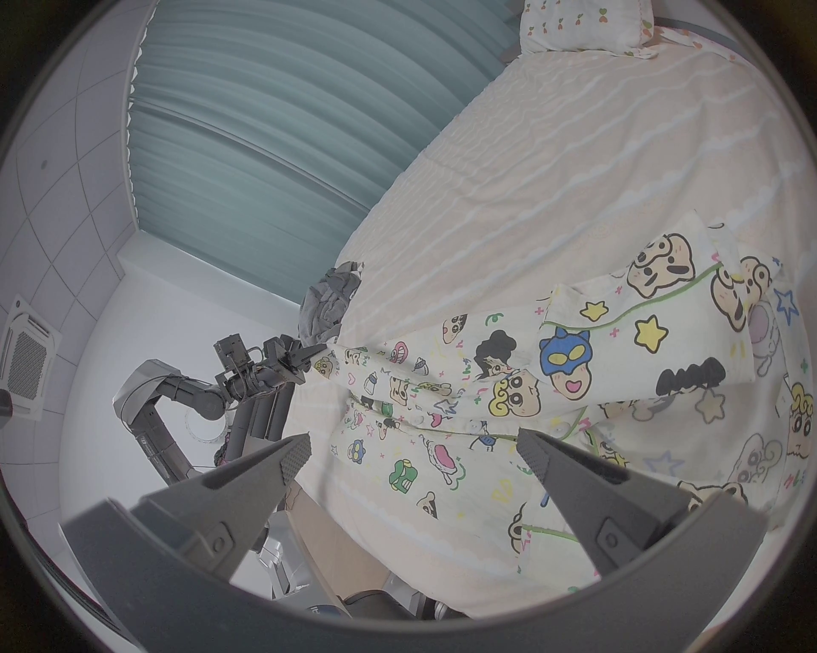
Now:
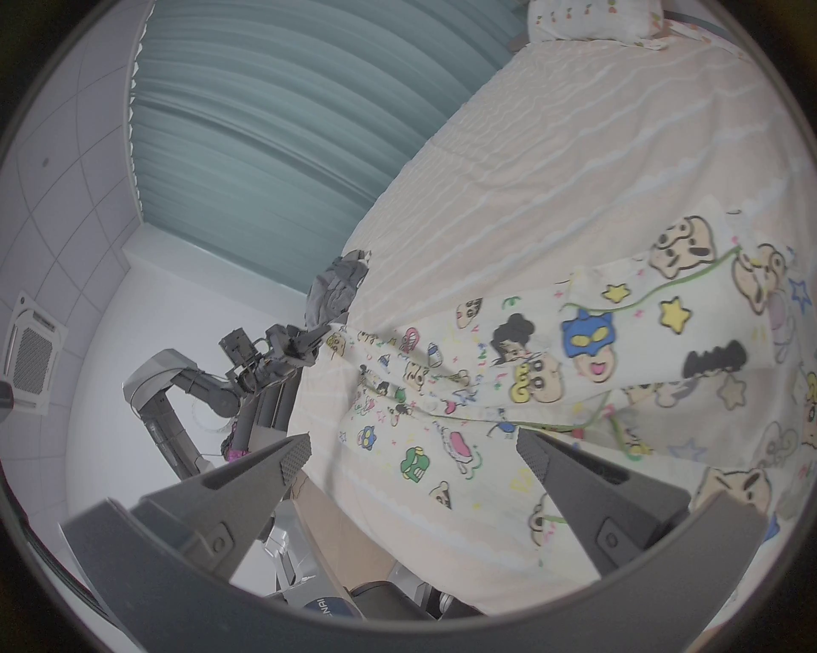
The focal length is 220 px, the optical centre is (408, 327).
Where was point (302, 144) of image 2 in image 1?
[298, 155]
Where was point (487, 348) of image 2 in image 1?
[471, 364]
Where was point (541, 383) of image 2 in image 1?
[519, 399]
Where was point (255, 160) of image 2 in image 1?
[251, 170]
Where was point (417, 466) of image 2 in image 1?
[405, 477]
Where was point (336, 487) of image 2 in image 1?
[329, 498]
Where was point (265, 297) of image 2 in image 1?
[259, 307]
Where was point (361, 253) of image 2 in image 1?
[354, 264]
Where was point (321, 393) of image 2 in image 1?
[313, 404]
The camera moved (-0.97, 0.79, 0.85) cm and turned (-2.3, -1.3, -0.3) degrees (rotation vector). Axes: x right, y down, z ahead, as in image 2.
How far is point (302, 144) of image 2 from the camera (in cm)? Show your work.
In image 1: (298, 155)
Lens distortion: too large to triangulate
Estimated depth ≈ 111.7 cm
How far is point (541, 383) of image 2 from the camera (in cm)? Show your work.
In image 1: (519, 399)
Lens distortion: too large to triangulate
Estimated depth ≈ 14.3 cm
